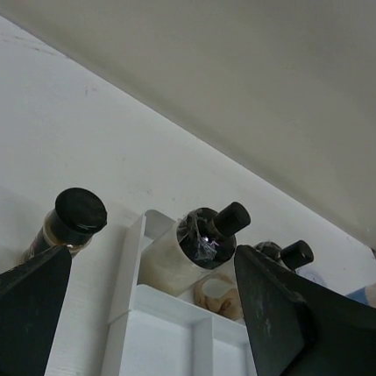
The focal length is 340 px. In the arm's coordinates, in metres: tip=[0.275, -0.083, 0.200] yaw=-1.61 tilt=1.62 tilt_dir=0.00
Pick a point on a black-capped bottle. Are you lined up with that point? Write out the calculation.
Black-capped bottle: at (69, 221)
Going straight down, the gripper lands at: (15, 374)
Gap right in the image ≈ -0.015 m, after correcting for the viewing angle (in raw pixels, the point is right of the landing spot)
Gap up in the image ≈ 0.074 m
Image right, in the arm's axes = (cos(yaw), sin(yaw)) = (cos(-1.61), sin(-1.61)) = (-0.039, -0.999)
Image up, in the arm's axes = (-sin(yaw), cos(yaw)) = (0.999, -0.039)
Move = gap right × image right + gap up × image up = -0.015 × (-0.039, -0.999) + 0.074 × (0.999, -0.039) = (0.075, 0.012) m
New position = tip + move = (0.275, -0.083) + (0.075, 0.012) = (0.350, -0.071) m
Distance to move = √(0.075² + 0.012²) = 0.076 m
Lined up (within 0.02 m)? 0.076 ≥ 0.02, so no
